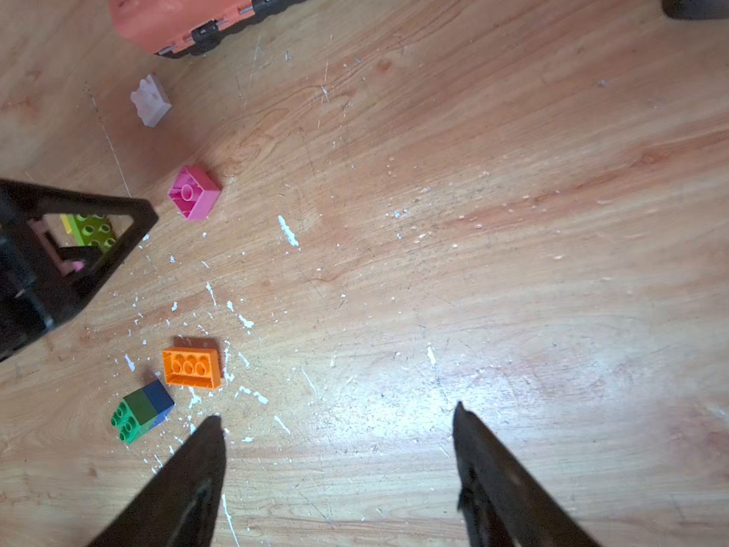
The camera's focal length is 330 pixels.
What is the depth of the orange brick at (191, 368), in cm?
32.1
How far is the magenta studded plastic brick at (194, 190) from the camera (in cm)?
27.4
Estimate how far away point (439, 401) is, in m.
0.23
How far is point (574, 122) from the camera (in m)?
0.19
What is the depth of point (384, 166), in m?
0.24
